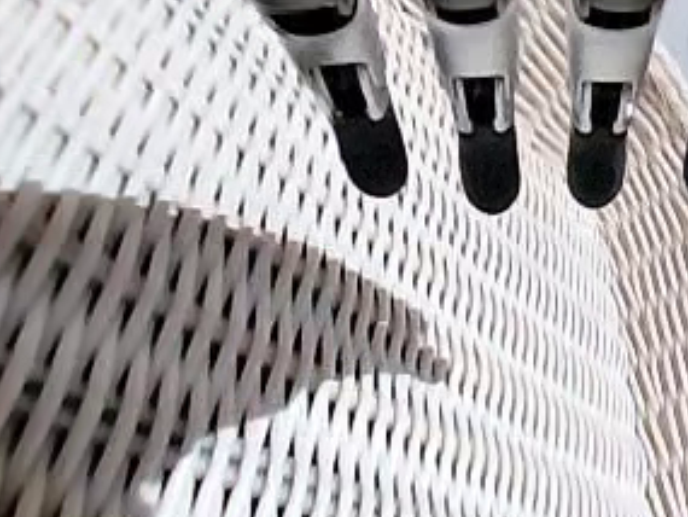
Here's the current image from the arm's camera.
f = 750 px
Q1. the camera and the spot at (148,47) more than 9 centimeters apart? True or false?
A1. True

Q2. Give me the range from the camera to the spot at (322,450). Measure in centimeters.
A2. 15

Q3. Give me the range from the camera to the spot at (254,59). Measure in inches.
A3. 8

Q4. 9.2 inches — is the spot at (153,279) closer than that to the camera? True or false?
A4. True

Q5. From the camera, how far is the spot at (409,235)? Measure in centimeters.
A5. 22

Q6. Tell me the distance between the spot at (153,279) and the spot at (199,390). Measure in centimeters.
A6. 2

